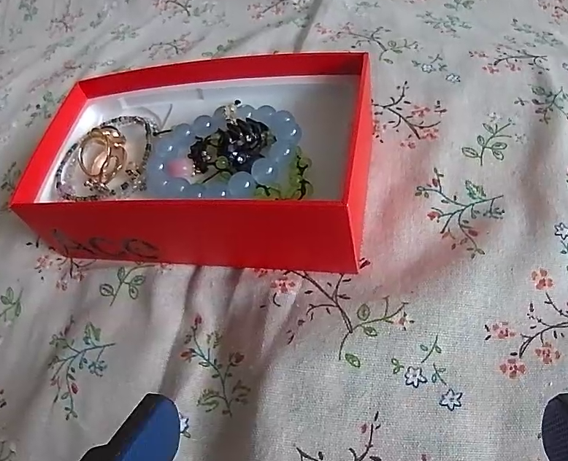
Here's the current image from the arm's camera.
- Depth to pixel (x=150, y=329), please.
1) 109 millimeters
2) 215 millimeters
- 2
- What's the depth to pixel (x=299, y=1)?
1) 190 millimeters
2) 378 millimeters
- 2
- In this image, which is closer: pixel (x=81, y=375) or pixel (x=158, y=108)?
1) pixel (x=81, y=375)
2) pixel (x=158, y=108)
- 1
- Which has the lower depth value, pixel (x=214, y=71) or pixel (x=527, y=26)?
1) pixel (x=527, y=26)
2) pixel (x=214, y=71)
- 2
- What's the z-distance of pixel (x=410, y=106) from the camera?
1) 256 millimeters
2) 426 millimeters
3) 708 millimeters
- 1
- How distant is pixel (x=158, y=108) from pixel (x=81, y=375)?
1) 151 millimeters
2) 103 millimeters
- 1
